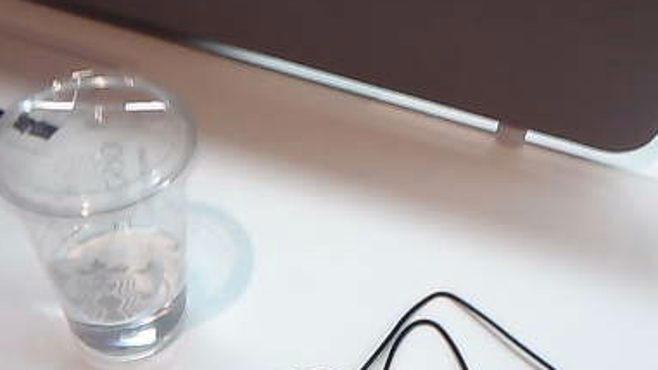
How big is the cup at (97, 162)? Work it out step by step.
Actual size ≈ 15.1 cm
Opposite edges: (53, 81), (181, 314)
Size in pixels = sqrt((181 - 53)^2 + (314 - 81)^2) = 266 px
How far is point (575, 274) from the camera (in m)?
0.53
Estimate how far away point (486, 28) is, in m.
0.54
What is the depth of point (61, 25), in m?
0.67
